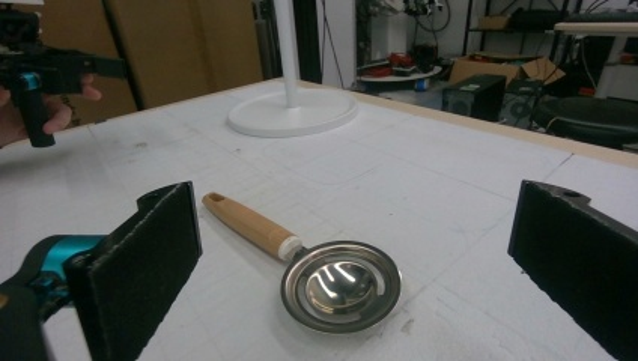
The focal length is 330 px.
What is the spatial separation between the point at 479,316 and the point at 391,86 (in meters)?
3.05

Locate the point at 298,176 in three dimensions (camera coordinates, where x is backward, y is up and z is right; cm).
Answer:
(-34.5, 0.4, -2.1)

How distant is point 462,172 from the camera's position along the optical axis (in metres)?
0.33

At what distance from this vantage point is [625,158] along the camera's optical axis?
32.1 centimetres

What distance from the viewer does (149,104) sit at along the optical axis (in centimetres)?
179.3

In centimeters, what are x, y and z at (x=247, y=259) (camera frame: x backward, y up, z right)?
(-23.9, -5.8, -5.2)

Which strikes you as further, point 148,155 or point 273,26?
point 273,26

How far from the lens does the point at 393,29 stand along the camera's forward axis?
2922mm

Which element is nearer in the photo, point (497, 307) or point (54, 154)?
point (497, 307)

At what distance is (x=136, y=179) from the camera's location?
37.0 cm

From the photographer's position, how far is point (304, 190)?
319 mm

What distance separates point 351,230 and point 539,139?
275mm

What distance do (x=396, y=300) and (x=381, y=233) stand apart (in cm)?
7.7

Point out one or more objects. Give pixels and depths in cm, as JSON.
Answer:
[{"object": "strainer", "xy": [331, 283], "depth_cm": 19.7}]

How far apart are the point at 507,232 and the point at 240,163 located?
0.28m

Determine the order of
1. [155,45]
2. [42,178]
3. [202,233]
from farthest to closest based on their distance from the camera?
[155,45]
[42,178]
[202,233]

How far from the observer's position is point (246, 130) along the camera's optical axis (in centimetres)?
46.4

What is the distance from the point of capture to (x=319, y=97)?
568mm
